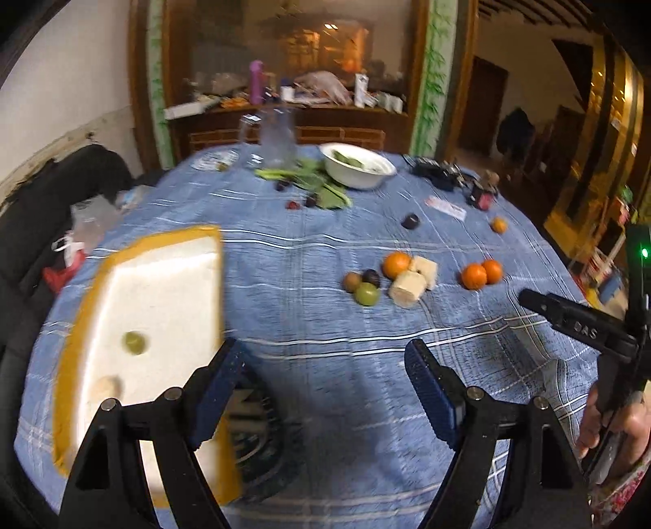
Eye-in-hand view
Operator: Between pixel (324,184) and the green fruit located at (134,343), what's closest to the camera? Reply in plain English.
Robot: Comparing pixel (324,184) and the green fruit located at (134,343), the smaller distance from the camera belongs to the green fruit located at (134,343).
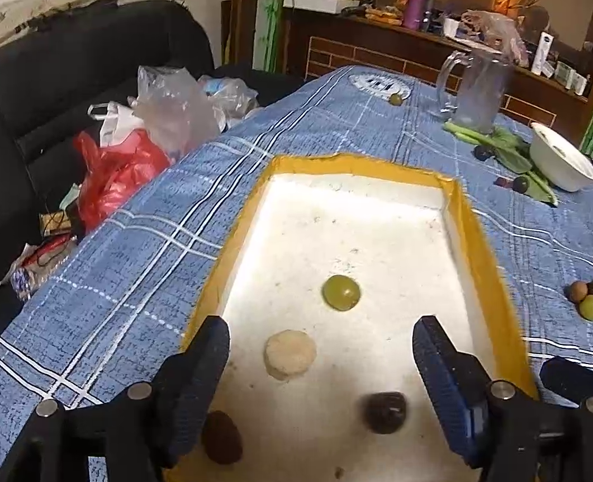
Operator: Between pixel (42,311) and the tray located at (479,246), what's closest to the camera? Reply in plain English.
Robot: Comparing pixel (42,311) and the tray located at (479,246), the smaller distance from the camera belongs to pixel (42,311).
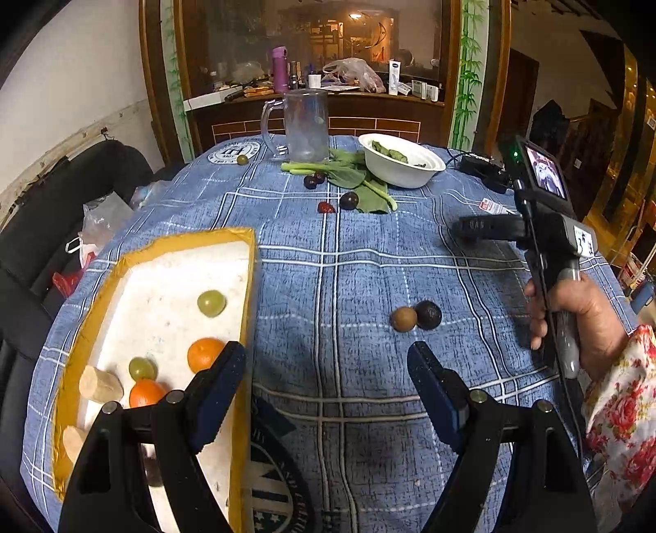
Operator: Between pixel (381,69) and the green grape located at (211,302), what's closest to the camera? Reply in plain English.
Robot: Comparing pixel (381,69) and the green grape located at (211,302), the smaller distance from the camera belongs to the green grape located at (211,302).
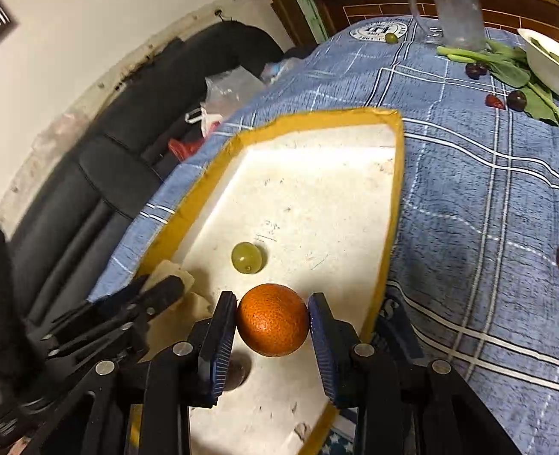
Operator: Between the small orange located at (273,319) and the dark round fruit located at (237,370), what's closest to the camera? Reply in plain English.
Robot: Comparing the small orange located at (273,319) and the dark round fruit located at (237,370), the smaller distance from the camera belongs to the small orange.
